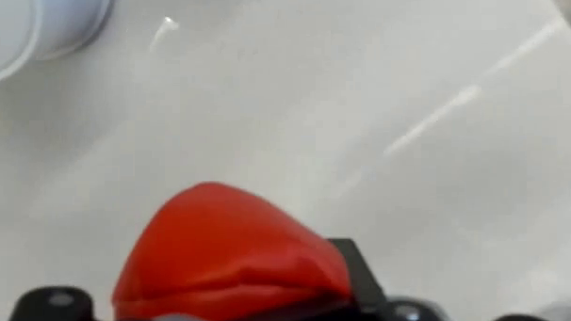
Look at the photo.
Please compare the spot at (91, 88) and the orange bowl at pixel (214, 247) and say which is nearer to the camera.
orange bowl at pixel (214, 247)
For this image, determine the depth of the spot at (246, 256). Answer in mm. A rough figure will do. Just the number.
140
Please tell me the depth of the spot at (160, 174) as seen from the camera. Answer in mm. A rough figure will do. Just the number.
213
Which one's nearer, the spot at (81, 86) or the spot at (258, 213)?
spot at (258, 213)
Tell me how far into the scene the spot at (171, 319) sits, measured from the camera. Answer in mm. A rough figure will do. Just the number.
134
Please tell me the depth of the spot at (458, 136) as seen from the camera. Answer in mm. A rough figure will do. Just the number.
218
